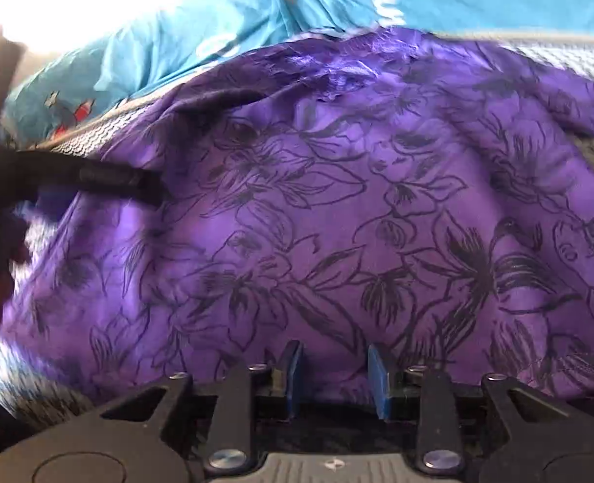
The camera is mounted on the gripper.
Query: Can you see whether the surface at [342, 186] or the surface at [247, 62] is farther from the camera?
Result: The surface at [247, 62]
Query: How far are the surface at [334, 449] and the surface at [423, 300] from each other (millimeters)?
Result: 83 mm
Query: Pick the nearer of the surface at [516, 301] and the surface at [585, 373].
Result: The surface at [585, 373]
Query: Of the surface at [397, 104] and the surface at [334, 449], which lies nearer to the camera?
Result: The surface at [334, 449]
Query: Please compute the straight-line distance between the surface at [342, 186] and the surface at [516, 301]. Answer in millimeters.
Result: 143 mm
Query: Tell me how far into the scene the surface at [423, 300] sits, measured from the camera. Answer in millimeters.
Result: 166 mm
